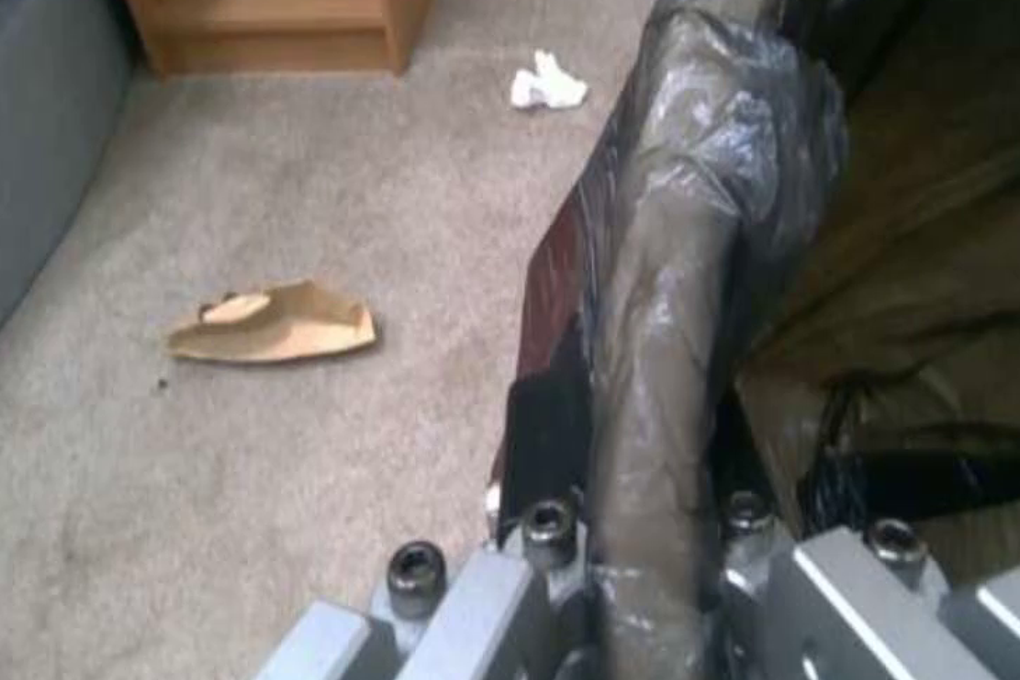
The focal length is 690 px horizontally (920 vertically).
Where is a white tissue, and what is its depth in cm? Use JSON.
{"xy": [551, 86], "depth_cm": 97.7}
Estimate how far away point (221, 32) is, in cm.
106.1
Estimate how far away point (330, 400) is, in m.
0.725
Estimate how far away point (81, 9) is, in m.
0.929
